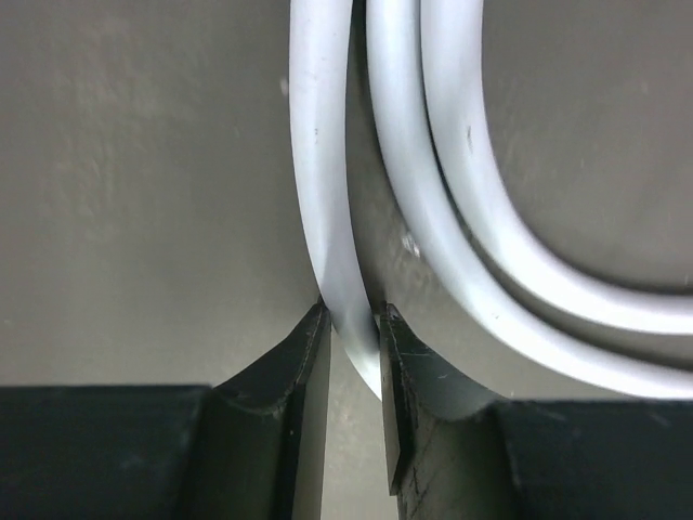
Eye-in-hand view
<question>Tell me: the spot at (147, 48) or the spot at (327, 295), which is nearer the camera? Use a full sentence.</question>
<answer>Comparing the spot at (147, 48) and the spot at (327, 295), the smaller distance from the camera belongs to the spot at (147, 48).</answer>
<question>Does the spot at (408, 200) fall at a range of less than 22cm from the camera?</question>
<answer>yes</answer>
<question>dist the spot at (459, 385) to the spot at (327, 295) (cm)? Use a full sentence.</question>
<answer>The spot at (327, 295) lies at a distance from the spot at (459, 385) of about 6.3cm.</answer>
<question>Need to know the nearer one: the spot at (156, 207) or the spot at (459, 385). Use a full sentence.</question>
<answer>Of the spot at (156, 207) and the spot at (459, 385), the lower depth value goes to the spot at (459, 385).</answer>
